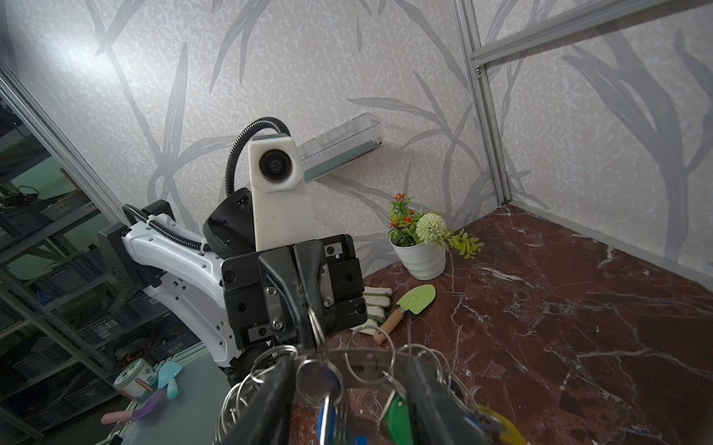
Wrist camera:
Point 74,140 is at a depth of six hundred thirty-four millimetres.
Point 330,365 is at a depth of one hundred eight millimetres.
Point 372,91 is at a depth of six hundred seventy-two millimetres.
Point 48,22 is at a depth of five hundred fifty-two millimetres.
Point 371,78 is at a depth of six hundred sixty-three millimetres.
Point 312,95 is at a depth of six hundred sixty-one millimetres.
